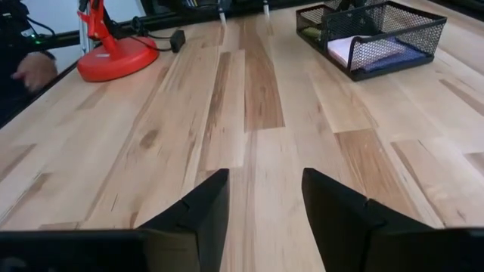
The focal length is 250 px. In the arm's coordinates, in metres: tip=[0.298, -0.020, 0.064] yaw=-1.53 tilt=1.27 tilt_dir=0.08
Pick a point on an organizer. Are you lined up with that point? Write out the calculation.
Organizer: pixel (397, 53)
Going straight down, the gripper lands at: (281, 260)
Gap right in the picture ≈ 0.173 m
Gap up in the picture ≈ 0.230 m
Picture right, in the arm's axes = (cos(yaw), sin(yaw)) = (cos(-1.53), sin(-1.53)) = (0.041, -0.999)
Picture up, in the arm's axes = (-sin(yaw), cos(yaw)) = (0.999, 0.041)
Move = gap right · picture right + gap up · picture up = 0.173 · (0.041, -0.999) + 0.230 · (0.999, 0.041) = (0.237, -0.163) m
Goal = tip + move = (0.298, -0.020) + (0.237, -0.163) = (0.535, -0.183) m
Distance to move = √(0.237² + (-0.163)²) = 0.288 m
Lined up (within 0.02 m)? 0.288 ≥ 0.02, so no
